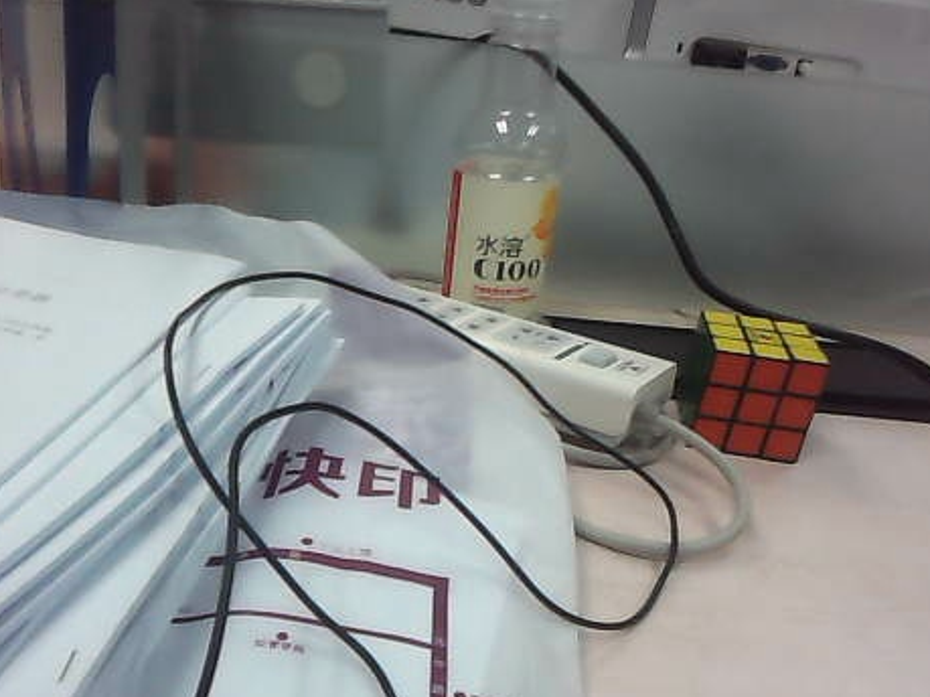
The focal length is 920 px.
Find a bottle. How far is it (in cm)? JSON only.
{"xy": [505, 191], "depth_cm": 53.1}
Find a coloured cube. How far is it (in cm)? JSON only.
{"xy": [752, 379], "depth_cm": 47.3}
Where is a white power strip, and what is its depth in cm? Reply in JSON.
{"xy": [600, 383], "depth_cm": 45.6}
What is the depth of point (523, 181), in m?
0.531
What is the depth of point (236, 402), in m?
0.340
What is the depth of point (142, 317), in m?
0.373
